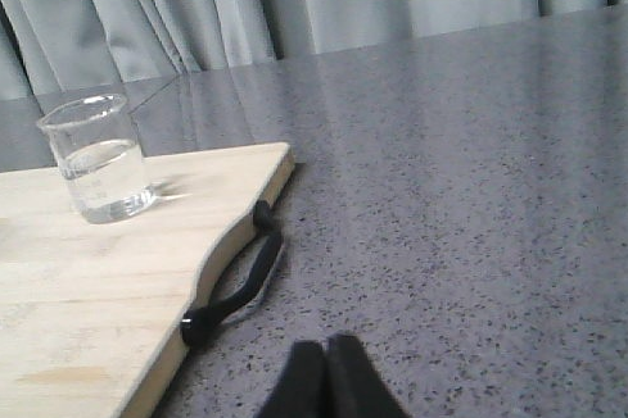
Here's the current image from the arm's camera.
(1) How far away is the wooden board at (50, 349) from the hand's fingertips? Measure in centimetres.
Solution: 17.4 centimeters
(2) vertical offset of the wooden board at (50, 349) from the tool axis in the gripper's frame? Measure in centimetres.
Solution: down by 6.7 centimeters
